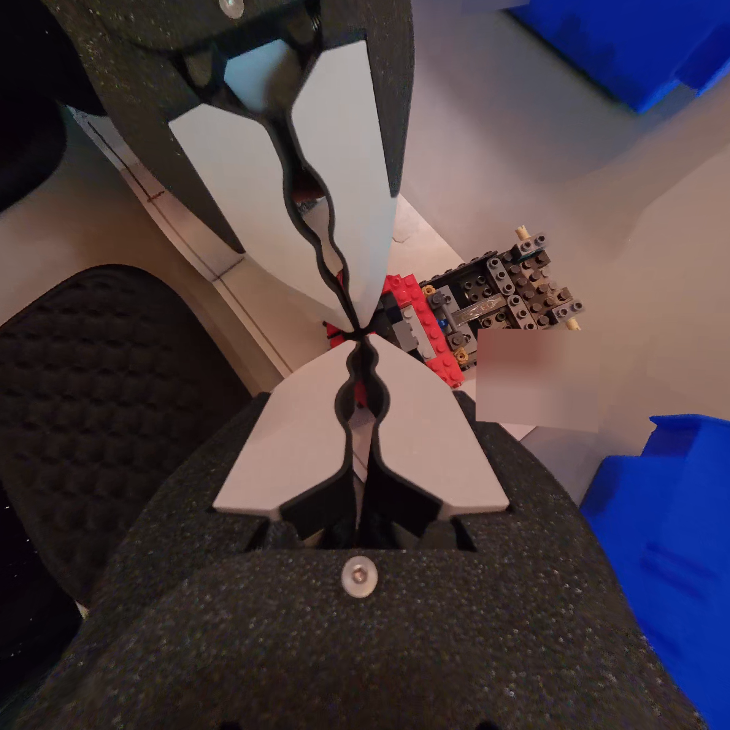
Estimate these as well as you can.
camera proximity the spot at pixel (233,442) vs the spot at pixel (168,303)	spot at pixel (233,442)
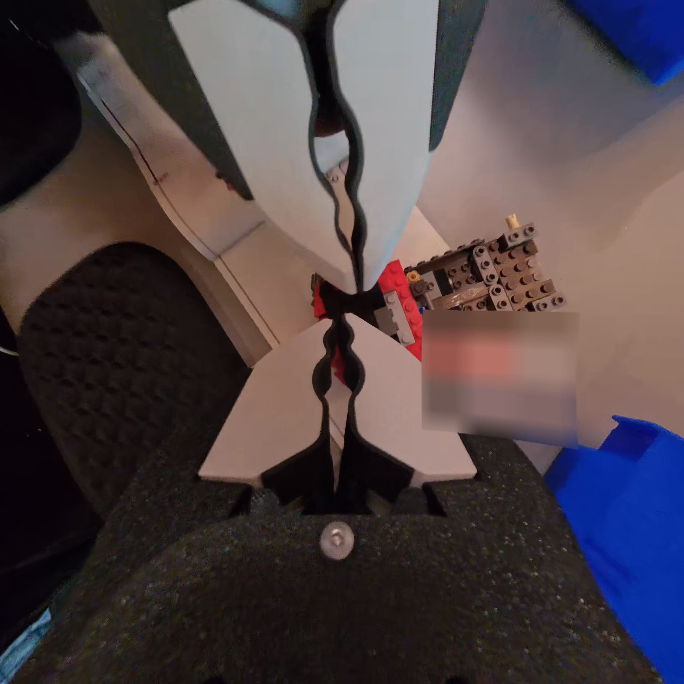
camera proximity the spot at pixel (683,493) vs the spot at pixel (10,108)	spot at pixel (683,493)
